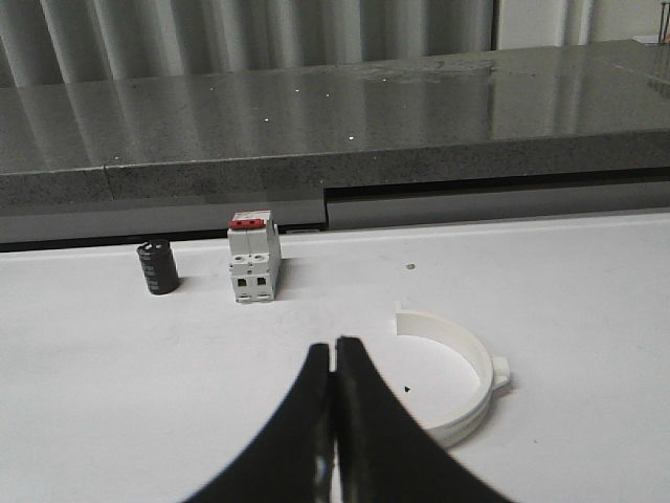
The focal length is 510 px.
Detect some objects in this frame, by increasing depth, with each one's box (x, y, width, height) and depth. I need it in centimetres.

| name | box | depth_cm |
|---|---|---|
| white box | [227, 211, 55, 92] | 46.3 |
| black cylinder | [137, 240, 42, 54] | 48.2 |

